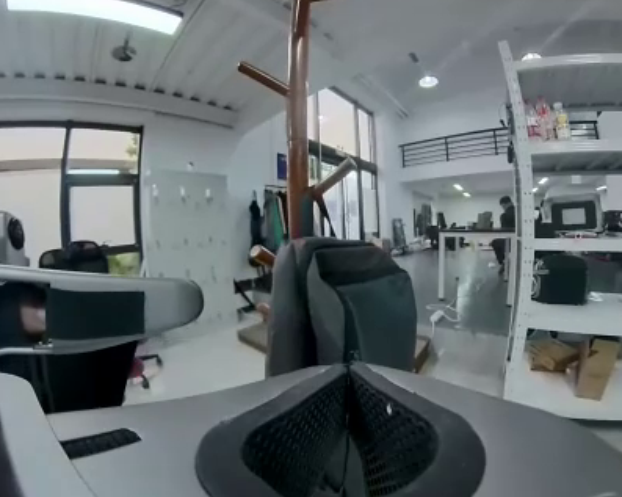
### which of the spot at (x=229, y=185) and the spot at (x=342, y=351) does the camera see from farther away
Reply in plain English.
the spot at (x=229, y=185)

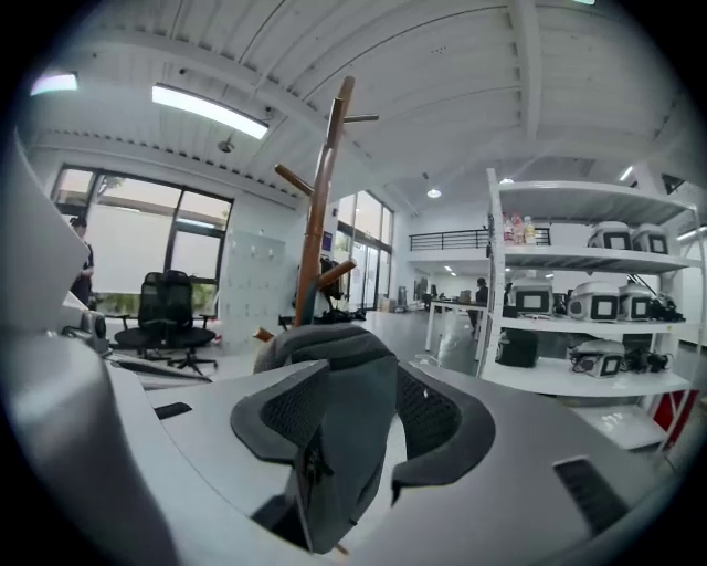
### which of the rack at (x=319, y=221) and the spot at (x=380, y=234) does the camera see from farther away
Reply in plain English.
the spot at (x=380, y=234)

